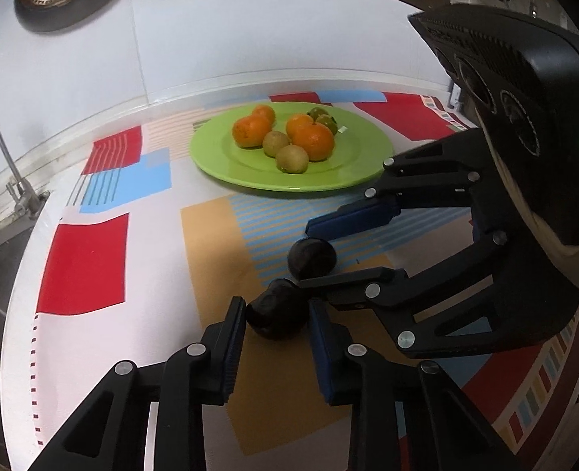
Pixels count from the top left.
How far back from the lens is the green plate seen at <359, 170>? Measure in centimetres. Number only.

20.6

camera to the kitchen desk seen at <112, 333> longer than camera to the point at <283, 172>? Answer yes or no.

no

Could you check which is nearer to the camera, the point at <251, 262> or the point at <331, 371>?

point at <331, 371>

Less than 7.4 centimetres from the camera: is that where the point at <381, 184> is? Answer yes or no.

no

The point at <114, 210> closer than 40 centimetres to the lens? Answer yes or no.

yes

